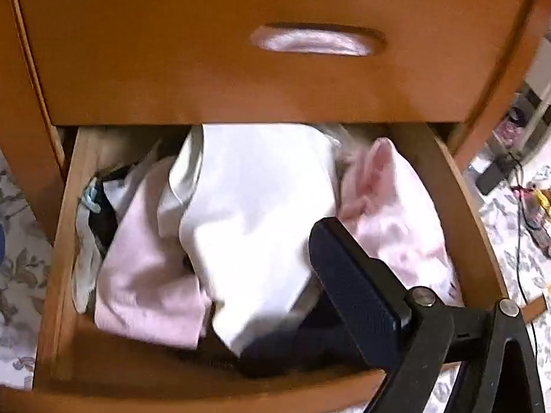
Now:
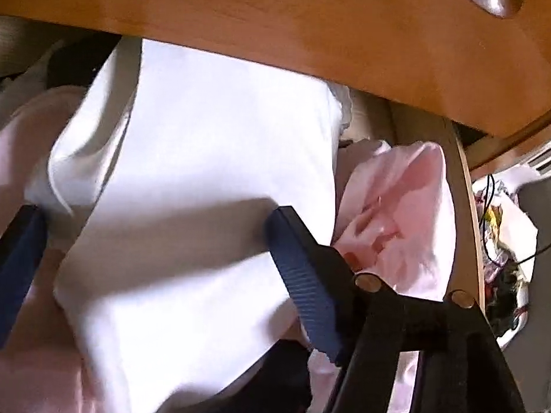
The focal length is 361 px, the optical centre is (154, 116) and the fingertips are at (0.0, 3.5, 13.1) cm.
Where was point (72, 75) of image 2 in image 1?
[170, 151]
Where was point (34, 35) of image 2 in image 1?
[139, 140]
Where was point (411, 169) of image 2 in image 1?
[376, 159]
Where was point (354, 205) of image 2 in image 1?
[350, 193]
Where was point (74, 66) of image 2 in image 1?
[170, 147]
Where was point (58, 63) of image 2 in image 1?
[161, 149]
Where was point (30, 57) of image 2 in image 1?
[143, 152]
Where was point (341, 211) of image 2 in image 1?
[343, 198]
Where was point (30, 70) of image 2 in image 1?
[146, 157]
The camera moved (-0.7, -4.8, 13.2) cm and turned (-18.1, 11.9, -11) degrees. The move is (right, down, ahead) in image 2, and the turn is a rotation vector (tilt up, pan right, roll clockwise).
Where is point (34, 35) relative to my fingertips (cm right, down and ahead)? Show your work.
In image 1: (139, 140)
Lens distortion: too large to triangulate
Depth ≈ 22.1 cm
Right of the camera ≈ -7.8 cm
Down from the camera ≈ -5.3 cm
From the fingertips = (right, down, depth) − fingertips = (-7.8, -5.3, 22.1) − (0.0, 3.5, 13.1) = (-7.8, -8.8, 9.0) cm
Is that point where the fingertips would close? no
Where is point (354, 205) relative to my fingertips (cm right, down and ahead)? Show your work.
In image 1: (350, 193)
Lens distortion: noticeable, but triangulation still works here
With the camera's turn undone = (350, 193) rotated by (18.1, -11.9, 11) degrees = (252, 102)
Disparity in y = 102 − 205 = -103 px
Pixels from centre = 102 − 116 = -14 px
Depth = (focal length × move down − pixels from centre × move ahead) / disparity = (361 × (-4.8) − (-14) × 13.2) / (-103) = (-1732.8 − (-184.8)) / (-103) = -1548 / (-103) = 15.0 cm
Right of the camera ≈ 9.6 cm
Down from the camera ≈ 4.3 cm
From the fingertips = (right, down, depth) − fingertips = (9.6, 4.3, 15.0) − (0.0, 3.5, 13.1) = (9.6, 0.8, 1.9) cm
Is that point where the fingertips would close? no
